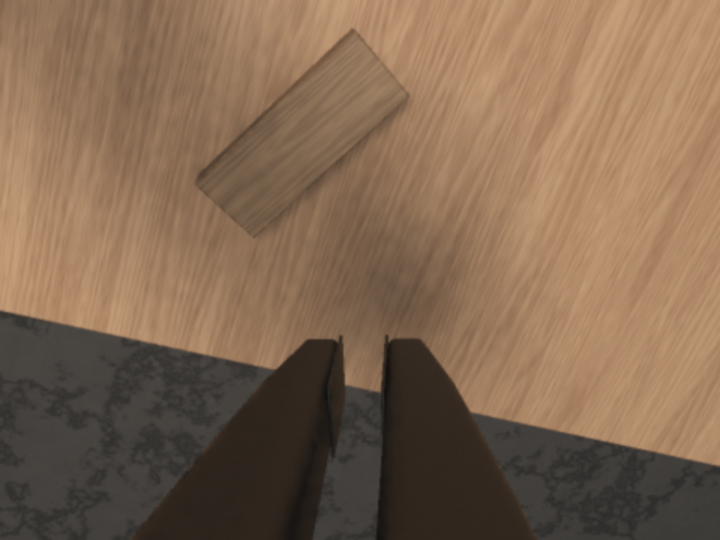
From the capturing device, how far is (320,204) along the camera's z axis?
0.384 m

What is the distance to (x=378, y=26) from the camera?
1.134 feet

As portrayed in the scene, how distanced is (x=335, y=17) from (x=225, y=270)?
163 millimetres

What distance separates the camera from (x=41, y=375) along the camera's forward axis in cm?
138.2

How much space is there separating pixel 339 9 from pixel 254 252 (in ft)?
0.493

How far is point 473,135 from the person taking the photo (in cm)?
37.5

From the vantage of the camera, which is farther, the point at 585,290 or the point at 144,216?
the point at 585,290

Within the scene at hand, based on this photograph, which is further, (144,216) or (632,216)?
(632,216)

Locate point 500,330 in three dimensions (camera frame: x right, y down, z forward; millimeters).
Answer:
(98, 42, 433)

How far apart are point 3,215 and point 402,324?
9.67 inches

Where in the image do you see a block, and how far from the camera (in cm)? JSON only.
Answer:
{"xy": [302, 134], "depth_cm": 34.1}

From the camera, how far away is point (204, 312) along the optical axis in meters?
0.406

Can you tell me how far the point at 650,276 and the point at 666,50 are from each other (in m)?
0.152

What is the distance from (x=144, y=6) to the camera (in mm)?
332

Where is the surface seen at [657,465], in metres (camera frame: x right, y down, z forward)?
(0.821, 0.540, 1.678)

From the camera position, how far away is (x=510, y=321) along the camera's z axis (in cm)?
43.1

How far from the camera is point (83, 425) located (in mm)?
1442
